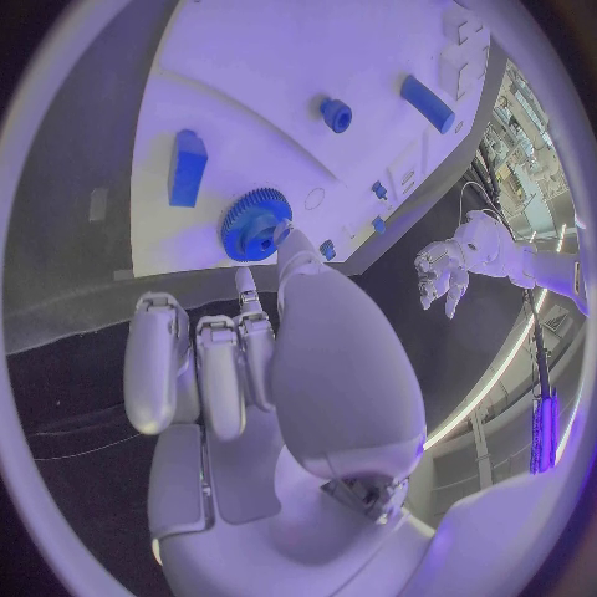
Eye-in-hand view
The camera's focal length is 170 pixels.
Which one is less deep in the scene, the surface at [401, 154] or the surface at [353, 210]? -> The surface at [401, 154]
how much further is the surface at [411, 171] than the surface at [223, 220] from the cam -> 6.5 centimetres
Say how far the surface at [353, 210] is from the surface at [265, 179]. -> 15.0 centimetres
Let me know whether the surface at [360, 229] is farther from the camera than 70 centimetres. -> No
Which has more distance from the camera: the surface at [265, 179] or the surface at [223, 159]? -> The surface at [265, 179]
The surface at [223, 220] to the surface at [223, 159], how far? -> 4.1 centimetres
